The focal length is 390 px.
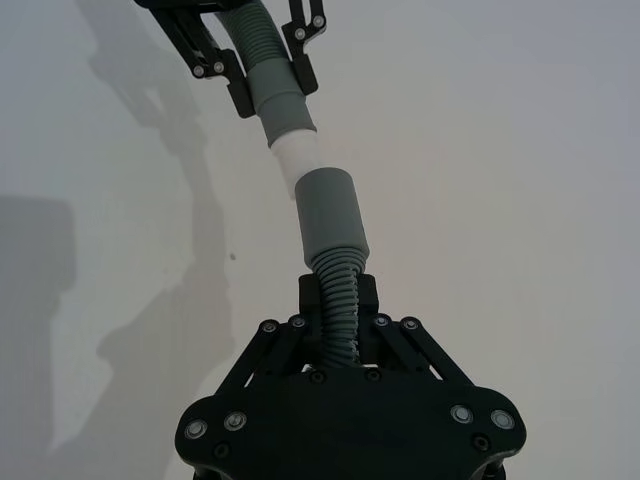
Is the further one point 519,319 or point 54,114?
point 519,319

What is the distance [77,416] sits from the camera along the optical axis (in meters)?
0.179

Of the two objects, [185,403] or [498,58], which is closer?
[185,403]

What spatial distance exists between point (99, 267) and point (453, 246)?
311 mm

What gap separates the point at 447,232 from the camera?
39.4cm

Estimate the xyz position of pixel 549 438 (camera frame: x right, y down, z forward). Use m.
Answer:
(0.222, 0.194, 0.379)

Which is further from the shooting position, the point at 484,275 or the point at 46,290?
the point at 484,275

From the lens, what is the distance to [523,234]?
1.316 feet

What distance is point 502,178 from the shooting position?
15.99 inches

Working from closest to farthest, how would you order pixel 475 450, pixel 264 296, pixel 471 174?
pixel 475 450
pixel 264 296
pixel 471 174

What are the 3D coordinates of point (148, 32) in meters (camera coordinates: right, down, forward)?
(-0.129, -0.155, 0.290)

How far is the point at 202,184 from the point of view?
279 millimetres

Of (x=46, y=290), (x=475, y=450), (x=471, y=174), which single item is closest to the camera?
(x=475, y=450)

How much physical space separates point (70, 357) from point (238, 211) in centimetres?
14.9

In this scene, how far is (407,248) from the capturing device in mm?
387

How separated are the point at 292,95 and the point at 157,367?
0.160 metres

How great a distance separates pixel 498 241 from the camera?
400 mm

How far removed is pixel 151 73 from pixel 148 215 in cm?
11.2

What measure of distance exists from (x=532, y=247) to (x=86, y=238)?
15.42 inches

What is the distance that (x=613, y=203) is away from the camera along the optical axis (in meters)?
0.418

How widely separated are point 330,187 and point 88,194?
0.465 ft

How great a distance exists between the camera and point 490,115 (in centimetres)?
41.2

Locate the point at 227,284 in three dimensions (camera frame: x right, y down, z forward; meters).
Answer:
(-0.064, 0.030, 0.267)
